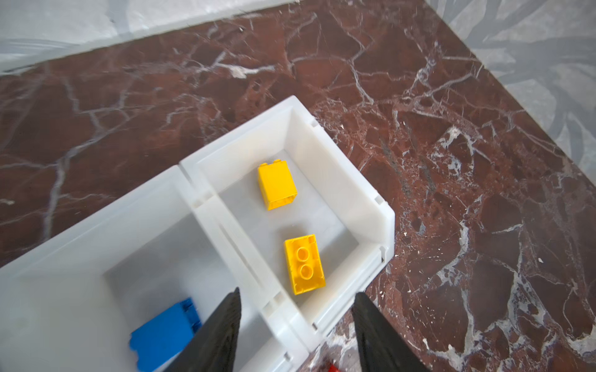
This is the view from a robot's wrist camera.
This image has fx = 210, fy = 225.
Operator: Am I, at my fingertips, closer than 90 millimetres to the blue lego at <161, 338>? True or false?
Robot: false
